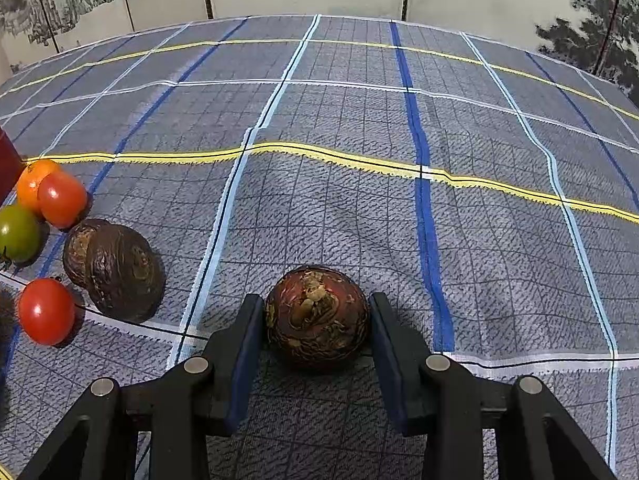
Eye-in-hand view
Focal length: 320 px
Measuring each object's horizontal distance from the right edge of the image, which is closer, the orange tomato at column 40, row 168 or the dark brown wrinkled fruit at column 316, row 310?
Answer: The dark brown wrinkled fruit.
Seen from the camera, in which direction would pushing the dark brown wrinkled fruit at column 316, row 310 sideways first bring it nearer to the orange tomato at column 40, row 168: right or left?
Answer: Left.
Would it be incorrect to say the dark brown wrinkled fruit at column 316, row 310 sits farther from the lens than the orange tomato at column 40, row 168?
Answer: Yes.
Of the statements the dark brown wrinkled fruit at column 316, row 310 is nearer or the orange tomato at column 40, row 168 is nearer, regarding closeness to the lens, which one is an error?
Answer: The orange tomato is nearer.
